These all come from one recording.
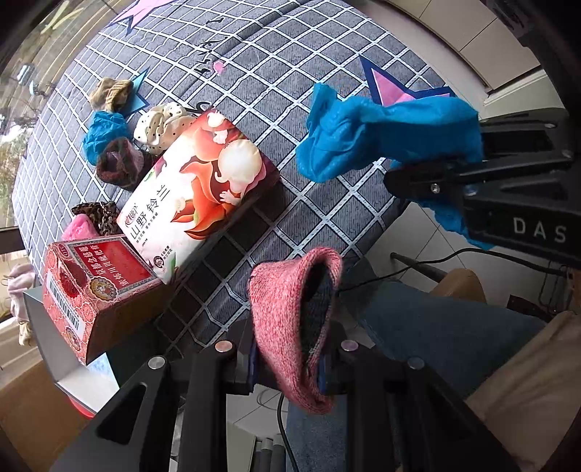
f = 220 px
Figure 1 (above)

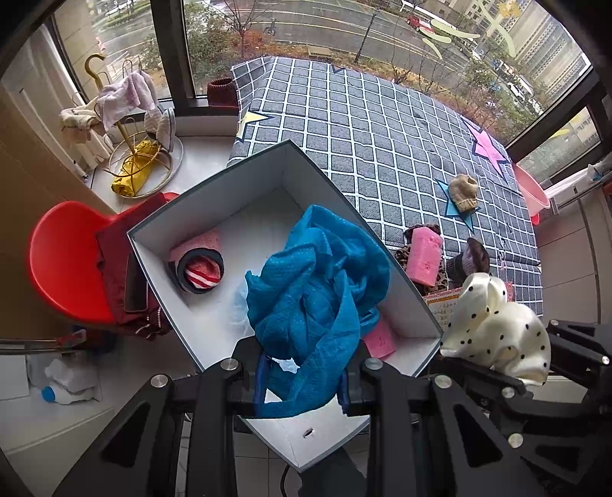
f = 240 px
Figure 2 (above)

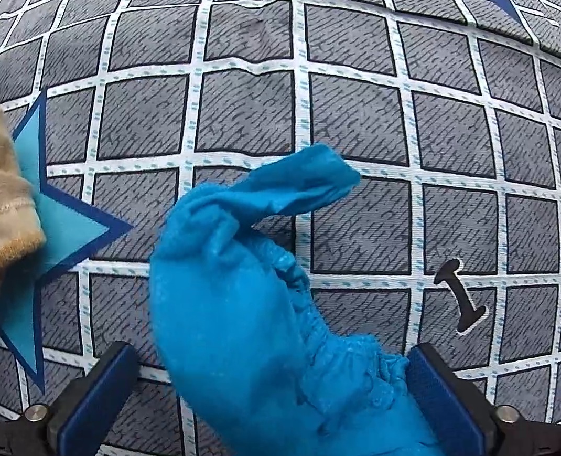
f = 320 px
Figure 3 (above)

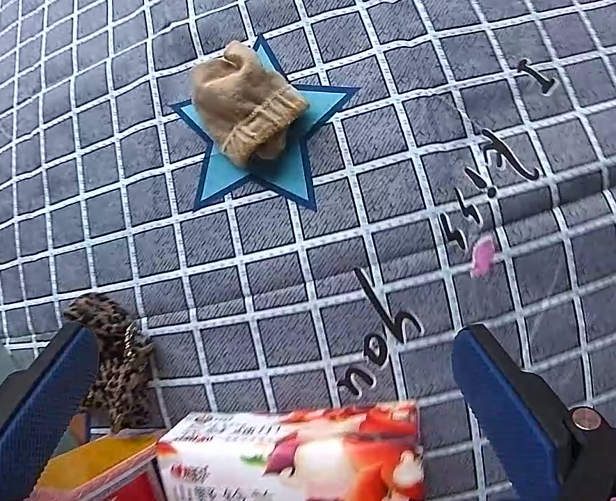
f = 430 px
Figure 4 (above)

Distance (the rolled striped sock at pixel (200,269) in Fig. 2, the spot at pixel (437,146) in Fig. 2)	53.1 cm
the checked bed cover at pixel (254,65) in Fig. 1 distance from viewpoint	21.2 cm
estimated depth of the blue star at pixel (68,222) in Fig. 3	10.6 cm
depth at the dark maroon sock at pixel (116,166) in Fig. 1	17.1 cm
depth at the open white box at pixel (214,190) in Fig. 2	23.0 cm
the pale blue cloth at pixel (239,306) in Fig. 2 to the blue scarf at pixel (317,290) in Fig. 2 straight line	20.6 cm
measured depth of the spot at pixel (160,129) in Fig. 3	11.0 cm
